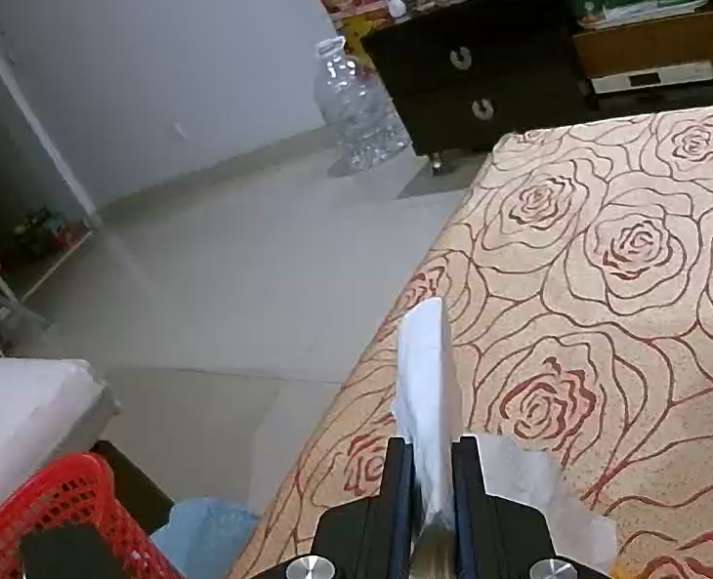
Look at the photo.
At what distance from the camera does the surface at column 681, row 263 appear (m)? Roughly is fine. ~0.34 metres.
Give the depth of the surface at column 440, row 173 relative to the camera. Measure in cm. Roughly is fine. ~166 centimetres.
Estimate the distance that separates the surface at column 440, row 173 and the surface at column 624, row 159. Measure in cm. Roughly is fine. ~120 centimetres.
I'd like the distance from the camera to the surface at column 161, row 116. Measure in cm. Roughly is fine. ~280 centimetres.
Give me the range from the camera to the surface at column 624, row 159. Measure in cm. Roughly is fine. ~47 centimetres.
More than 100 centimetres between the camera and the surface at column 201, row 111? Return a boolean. True
